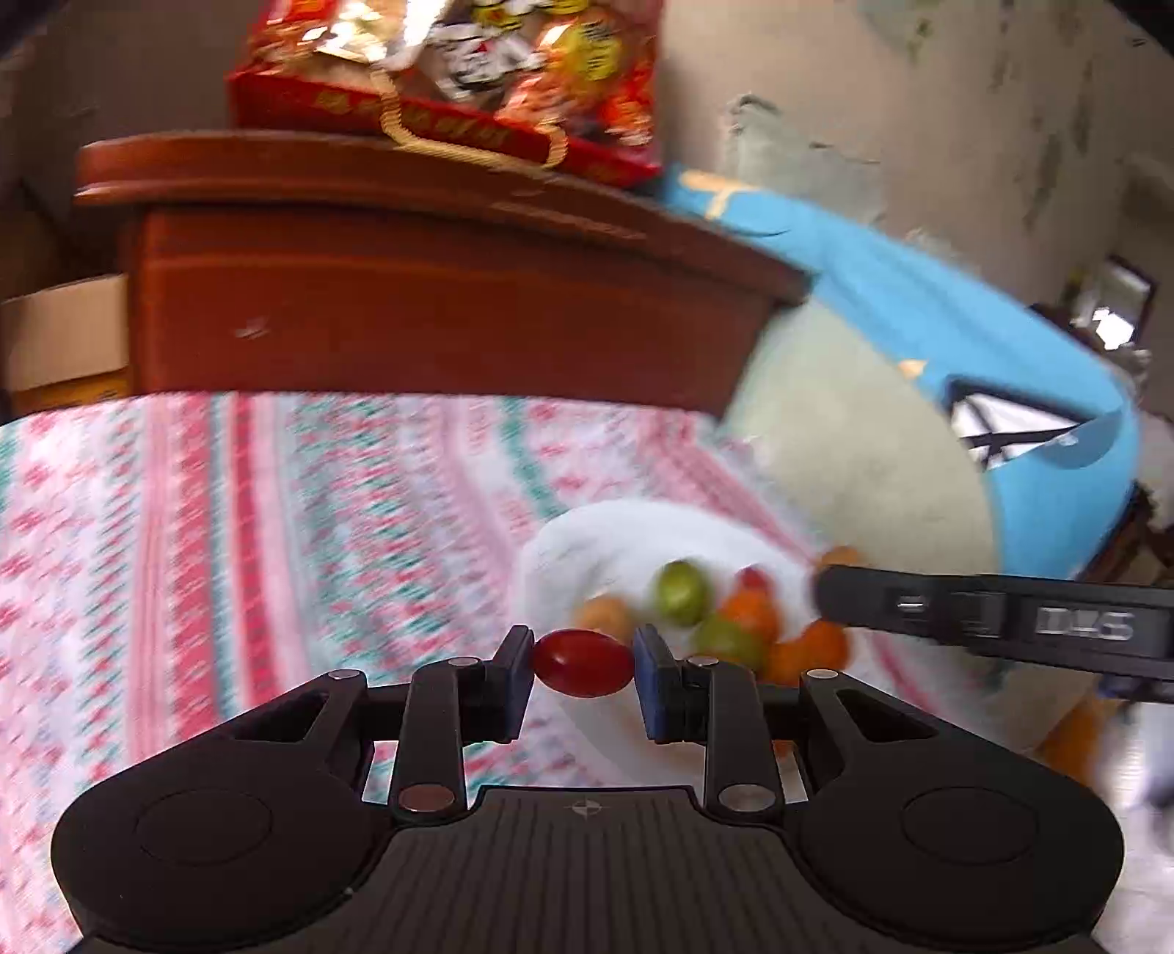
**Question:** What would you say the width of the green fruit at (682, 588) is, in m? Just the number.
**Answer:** 0.026

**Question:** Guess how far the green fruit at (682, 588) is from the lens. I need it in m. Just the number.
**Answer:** 0.246

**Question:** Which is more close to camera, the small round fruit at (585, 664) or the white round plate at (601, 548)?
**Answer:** small round fruit

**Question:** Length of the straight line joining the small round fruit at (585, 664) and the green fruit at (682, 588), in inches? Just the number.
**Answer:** 4.7

